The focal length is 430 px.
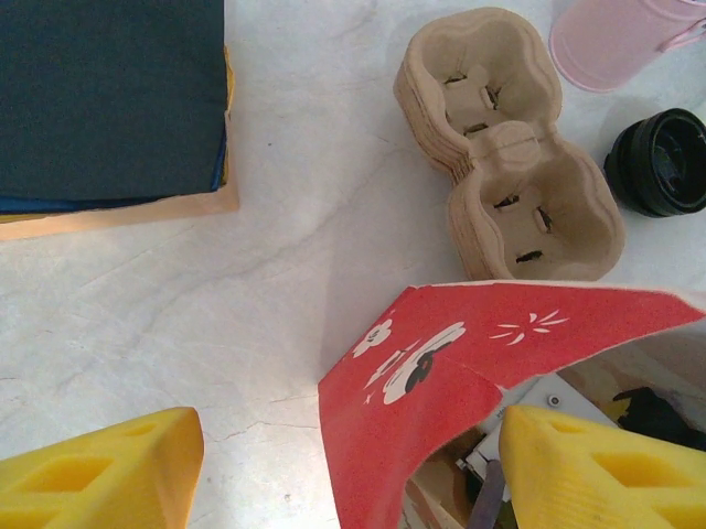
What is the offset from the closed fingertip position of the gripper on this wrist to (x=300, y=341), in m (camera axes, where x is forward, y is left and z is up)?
(0.257, 0.038, -0.025)

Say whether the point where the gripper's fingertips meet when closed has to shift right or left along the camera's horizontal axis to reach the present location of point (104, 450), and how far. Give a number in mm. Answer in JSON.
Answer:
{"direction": "left", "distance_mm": 41}

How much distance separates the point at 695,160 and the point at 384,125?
0.919ft

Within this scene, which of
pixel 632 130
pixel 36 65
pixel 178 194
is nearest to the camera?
pixel 178 194

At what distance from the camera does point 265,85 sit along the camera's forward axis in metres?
0.380

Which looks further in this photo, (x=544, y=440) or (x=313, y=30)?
(x=313, y=30)

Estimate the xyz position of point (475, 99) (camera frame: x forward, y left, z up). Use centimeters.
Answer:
(35.0, -10.5, 13.5)

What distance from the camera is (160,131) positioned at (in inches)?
12.50

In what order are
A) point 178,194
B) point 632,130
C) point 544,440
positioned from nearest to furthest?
point 544,440
point 178,194
point 632,130

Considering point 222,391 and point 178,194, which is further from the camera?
point 222,391

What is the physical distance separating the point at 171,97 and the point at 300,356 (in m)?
0.222

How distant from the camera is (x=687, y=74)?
1.412 feet

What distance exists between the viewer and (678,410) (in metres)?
0.218

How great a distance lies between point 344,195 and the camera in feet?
1.223

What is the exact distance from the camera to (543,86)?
1.034 feet

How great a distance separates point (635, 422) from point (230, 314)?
10.90 inches

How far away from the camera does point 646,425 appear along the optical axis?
22.0 centimetres

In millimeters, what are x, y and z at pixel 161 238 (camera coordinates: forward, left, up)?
(350, 150, 22)

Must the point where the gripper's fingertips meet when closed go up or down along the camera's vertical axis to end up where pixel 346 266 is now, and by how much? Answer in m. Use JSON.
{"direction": "up", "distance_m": 0.035}

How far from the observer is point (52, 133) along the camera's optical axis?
0.314m

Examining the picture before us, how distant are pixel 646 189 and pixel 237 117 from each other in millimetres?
349

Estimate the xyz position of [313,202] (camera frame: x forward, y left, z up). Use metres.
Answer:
(0.369, 0.028, 0.054)

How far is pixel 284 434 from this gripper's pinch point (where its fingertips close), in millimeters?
268

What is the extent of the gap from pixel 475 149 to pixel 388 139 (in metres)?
0.102

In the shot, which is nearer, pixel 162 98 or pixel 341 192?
pixel 162 98

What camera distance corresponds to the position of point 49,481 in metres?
0.067

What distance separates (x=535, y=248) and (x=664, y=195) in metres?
0.126
